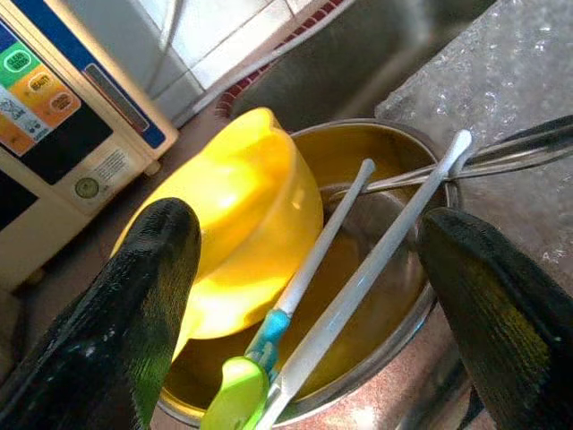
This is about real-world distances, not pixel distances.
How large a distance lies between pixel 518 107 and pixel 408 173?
0.156 ft

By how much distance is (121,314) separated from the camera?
6.1cm

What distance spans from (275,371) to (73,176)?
281mm

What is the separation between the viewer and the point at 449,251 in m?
0.084

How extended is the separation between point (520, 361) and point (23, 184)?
1.125 feet

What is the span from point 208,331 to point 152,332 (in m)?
0.073

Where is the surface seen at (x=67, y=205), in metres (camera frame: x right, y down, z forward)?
(-0.191, -0.006, 0.310)

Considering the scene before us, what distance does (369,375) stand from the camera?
0.371 feet

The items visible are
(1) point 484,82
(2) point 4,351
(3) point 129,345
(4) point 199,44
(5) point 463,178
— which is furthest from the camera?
(4) point 199,44

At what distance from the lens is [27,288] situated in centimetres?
32.4

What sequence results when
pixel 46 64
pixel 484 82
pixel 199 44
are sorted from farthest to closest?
pixel 199 44 → pixel 46 64 → pixel 484 82

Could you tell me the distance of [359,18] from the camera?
50.4 cm

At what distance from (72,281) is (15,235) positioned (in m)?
0.058

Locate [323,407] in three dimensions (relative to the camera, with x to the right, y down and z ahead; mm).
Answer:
(10, 60, 111)

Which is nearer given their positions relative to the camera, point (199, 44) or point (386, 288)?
point (386, 288)

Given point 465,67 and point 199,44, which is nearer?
point 465,67

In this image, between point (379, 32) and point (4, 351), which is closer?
point (4, 351)

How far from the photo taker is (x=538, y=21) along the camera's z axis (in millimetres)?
163

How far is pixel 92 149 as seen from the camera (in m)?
0.311

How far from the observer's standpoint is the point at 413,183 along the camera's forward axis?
0.477 feet

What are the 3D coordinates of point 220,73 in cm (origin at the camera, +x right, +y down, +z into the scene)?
(-9.8, -19.9, 51.5)

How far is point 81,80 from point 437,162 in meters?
0.289

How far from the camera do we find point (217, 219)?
213mm
